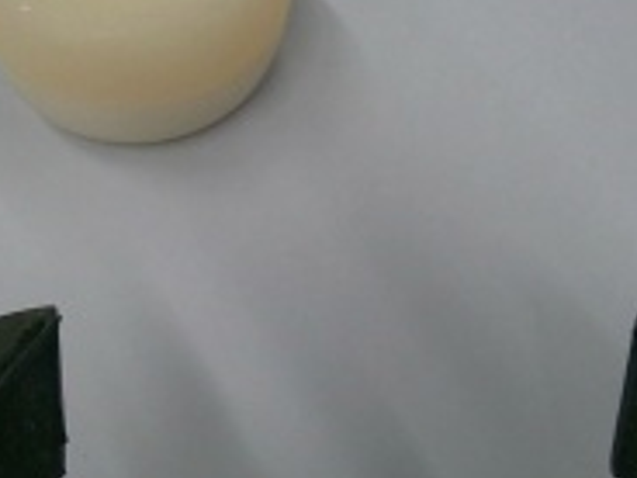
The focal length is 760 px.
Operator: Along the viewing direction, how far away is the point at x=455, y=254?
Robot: 0.154 m.
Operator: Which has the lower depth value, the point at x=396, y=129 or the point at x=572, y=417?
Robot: The point at x=572, y=417.
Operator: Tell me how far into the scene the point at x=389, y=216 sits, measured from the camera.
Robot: 0.157 m.
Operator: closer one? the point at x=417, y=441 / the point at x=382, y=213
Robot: The point at x=417, y=441.
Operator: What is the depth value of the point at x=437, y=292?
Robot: 0.150 m.
